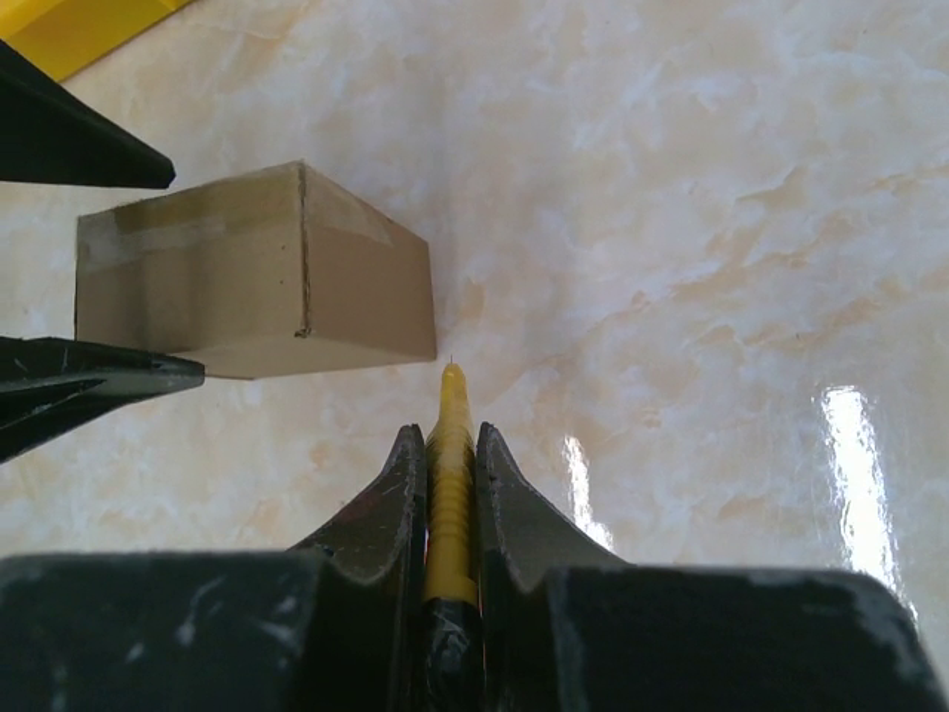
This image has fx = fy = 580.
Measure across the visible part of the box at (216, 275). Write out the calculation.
True span ≈ 14.6 cm
Endpoints: (76, 289), (427, 255)
Span in the image = √((427 - 76)² + (289 - 255)²) = 353 px
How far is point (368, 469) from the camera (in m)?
0.291
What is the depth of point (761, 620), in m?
0.032
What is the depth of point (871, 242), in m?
0.224
